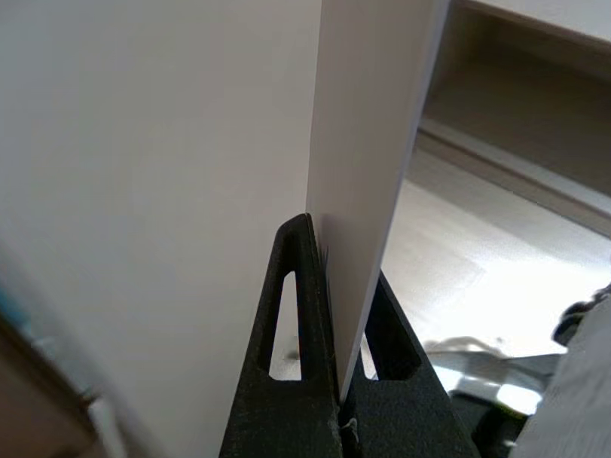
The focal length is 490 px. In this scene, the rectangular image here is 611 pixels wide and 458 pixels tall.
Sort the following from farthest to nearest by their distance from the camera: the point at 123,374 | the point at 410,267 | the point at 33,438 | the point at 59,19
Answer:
the point at 410,267 → the point at 33,438 → the point at 123,374 → the point at 59,19

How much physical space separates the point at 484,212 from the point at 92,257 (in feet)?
3.15

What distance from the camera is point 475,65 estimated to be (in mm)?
1349

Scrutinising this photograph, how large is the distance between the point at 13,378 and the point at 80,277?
408 millimetres

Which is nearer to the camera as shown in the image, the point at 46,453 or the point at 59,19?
the point at 59,19

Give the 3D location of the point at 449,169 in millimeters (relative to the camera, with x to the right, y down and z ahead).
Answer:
(332, -139, 1192)

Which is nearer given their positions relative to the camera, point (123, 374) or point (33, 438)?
point (123, 374)

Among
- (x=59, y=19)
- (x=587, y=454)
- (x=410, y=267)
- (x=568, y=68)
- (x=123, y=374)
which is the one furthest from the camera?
(x=568, y=68)

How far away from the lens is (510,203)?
1.14 metres

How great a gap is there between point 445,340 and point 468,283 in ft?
0.46

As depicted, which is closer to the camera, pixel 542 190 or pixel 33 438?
pixel 33 438

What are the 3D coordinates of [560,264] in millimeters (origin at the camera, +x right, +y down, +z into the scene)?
(525, 74, 1056)

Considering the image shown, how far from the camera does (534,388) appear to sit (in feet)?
2.13

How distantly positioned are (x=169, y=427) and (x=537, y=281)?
0.81 metres

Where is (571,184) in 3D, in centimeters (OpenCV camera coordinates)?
(57.6, -9.5, 112.0)

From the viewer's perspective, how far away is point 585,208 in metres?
1.11

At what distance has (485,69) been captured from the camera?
1336mm

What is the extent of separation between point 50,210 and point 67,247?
3.3 cm

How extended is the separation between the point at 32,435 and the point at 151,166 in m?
0.61

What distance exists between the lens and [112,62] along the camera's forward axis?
28.5 centimetres

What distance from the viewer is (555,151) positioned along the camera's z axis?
46.09 inches

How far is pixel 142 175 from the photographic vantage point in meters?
0.34

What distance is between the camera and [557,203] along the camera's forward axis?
1126mm
